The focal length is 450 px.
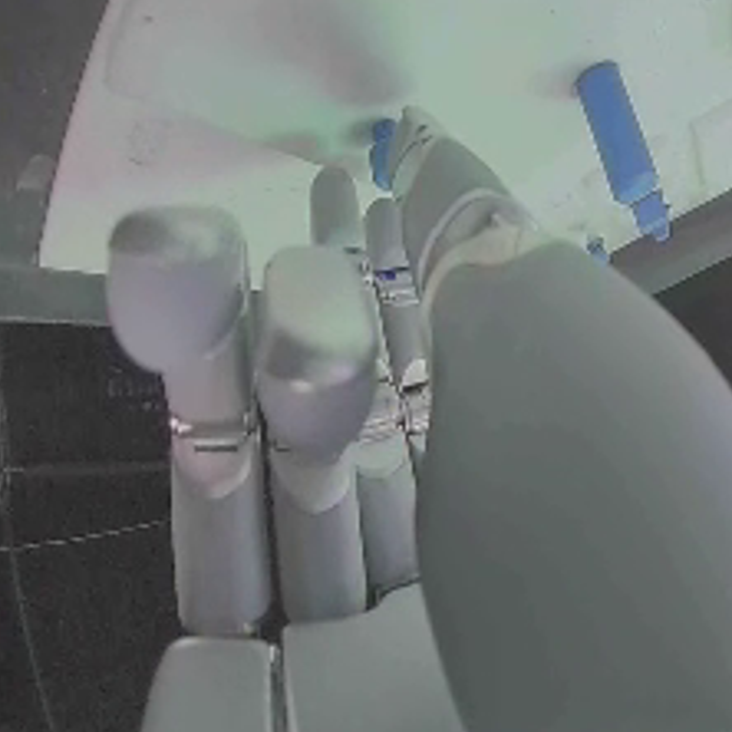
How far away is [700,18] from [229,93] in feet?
0.550

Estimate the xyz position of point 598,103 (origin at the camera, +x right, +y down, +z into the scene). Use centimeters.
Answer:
(7.5, -7.1, 12.3)

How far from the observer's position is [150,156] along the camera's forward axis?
15.3cm

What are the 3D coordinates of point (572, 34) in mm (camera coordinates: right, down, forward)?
(64, -89, 120)

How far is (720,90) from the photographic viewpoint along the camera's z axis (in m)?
0.146

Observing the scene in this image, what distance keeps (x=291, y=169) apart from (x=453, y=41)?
0.081m

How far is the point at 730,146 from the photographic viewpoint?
0.197m

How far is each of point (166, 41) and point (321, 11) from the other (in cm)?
4.2

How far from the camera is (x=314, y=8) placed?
0.341 ft

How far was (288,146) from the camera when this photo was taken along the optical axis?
0.154 metres

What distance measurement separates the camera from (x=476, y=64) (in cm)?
13.0

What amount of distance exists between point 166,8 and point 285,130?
0.056m

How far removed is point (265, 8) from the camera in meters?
0.102

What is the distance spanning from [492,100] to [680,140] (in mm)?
131

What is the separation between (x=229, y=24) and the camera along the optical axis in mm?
104

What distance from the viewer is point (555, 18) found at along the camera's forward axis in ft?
0.372

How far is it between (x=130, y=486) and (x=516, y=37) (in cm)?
80.4

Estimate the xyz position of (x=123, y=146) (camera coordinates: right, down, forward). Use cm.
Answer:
(-9.0, -5.8, 14.6)
